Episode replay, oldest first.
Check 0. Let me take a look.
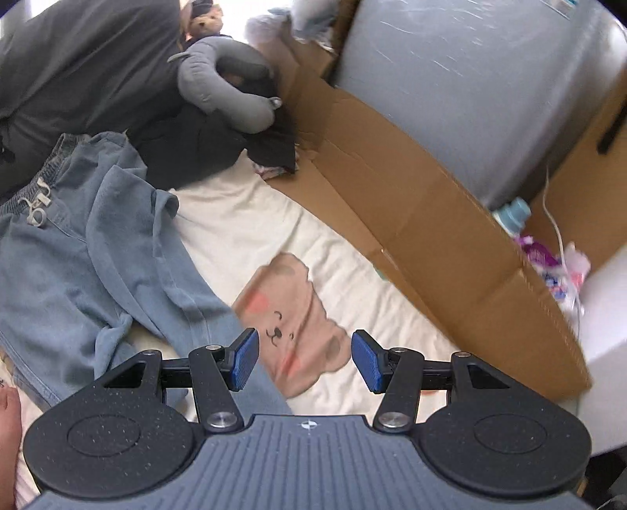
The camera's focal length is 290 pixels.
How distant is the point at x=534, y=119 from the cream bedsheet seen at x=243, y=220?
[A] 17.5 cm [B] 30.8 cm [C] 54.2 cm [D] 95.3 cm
[C]

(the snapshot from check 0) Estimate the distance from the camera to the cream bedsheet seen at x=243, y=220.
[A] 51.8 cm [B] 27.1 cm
[A]

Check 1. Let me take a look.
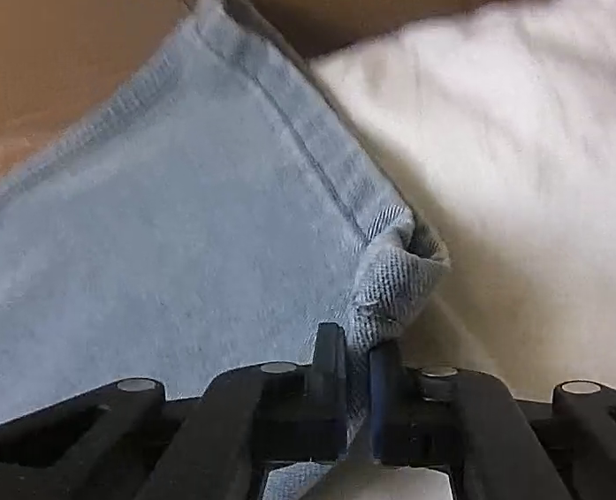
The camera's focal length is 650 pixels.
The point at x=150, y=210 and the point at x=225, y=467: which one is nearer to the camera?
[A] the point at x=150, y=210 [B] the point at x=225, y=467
[B]

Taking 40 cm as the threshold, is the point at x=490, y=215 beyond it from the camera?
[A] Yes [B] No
[B]

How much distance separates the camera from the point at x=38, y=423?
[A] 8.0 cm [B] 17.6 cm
[A]

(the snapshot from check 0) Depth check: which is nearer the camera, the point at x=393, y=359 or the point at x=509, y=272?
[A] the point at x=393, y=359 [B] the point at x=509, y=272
[A]

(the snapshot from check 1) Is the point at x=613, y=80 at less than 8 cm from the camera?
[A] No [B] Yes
[A]

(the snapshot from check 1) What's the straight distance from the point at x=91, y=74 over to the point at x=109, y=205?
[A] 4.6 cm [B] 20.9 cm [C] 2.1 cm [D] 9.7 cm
[D]

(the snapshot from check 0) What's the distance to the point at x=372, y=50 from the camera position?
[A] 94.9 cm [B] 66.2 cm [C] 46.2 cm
[C]

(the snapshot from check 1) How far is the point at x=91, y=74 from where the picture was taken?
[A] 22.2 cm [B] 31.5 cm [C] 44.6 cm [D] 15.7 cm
[B]

